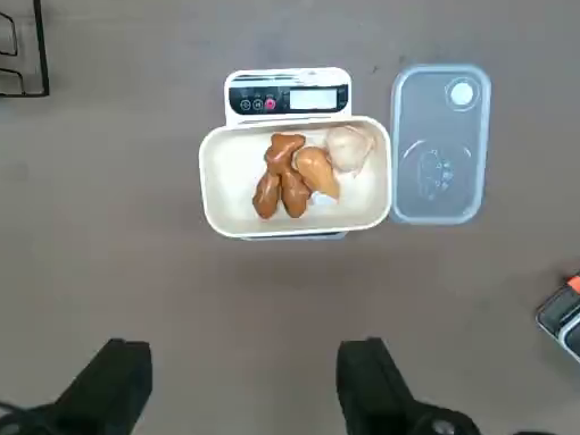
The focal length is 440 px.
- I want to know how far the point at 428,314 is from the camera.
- 59.2 centimeters
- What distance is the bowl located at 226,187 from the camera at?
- 51.9 centimeters
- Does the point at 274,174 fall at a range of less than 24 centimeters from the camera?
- no
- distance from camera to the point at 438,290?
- 58.4 centimeters
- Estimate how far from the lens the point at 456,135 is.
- 53.7 centimeters
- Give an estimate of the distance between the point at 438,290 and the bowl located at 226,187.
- 30.6 centimeters
